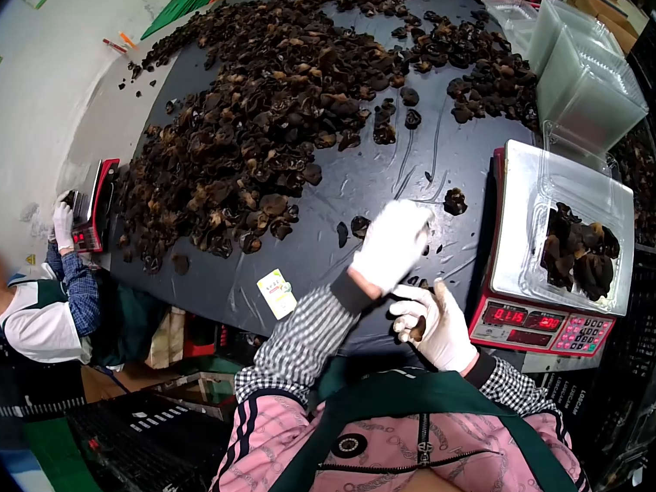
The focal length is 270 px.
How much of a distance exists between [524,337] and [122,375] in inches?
68.49

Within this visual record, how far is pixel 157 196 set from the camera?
0.480 m

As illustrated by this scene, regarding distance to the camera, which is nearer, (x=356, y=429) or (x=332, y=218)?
(x=356, y=429)

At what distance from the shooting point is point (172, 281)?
21.96 inches

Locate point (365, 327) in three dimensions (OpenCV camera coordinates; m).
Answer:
(0.063, 0.138, 0.435)

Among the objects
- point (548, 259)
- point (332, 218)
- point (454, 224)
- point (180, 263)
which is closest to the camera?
point (548, 259)

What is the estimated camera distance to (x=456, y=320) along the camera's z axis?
0.320 m

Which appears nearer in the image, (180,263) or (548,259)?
(548,259)

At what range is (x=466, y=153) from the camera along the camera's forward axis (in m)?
0.419

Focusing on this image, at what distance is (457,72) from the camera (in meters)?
0.438

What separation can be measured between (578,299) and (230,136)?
64.0 cm

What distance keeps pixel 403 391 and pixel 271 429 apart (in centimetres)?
15.6

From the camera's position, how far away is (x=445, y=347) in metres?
0.318

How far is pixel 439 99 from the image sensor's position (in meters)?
0.442

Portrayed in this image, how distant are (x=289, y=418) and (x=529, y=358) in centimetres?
41.2

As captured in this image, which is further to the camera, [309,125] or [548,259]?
[309,125]

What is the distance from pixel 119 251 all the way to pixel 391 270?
78.7cm

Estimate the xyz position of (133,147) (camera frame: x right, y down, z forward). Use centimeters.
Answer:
(-67.8, -33.0, 68.9)

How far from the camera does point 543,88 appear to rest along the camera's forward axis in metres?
0.301

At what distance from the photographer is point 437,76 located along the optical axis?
449 millimetres

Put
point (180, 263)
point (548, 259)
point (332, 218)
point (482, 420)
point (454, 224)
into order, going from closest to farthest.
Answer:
point (482, 420)
point (548, 259)
point (454, 224)
point (332, 218)
point (180, 263)

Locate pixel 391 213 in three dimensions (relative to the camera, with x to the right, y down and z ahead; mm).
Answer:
(85, -43, 350)

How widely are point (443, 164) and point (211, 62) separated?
74.8cm
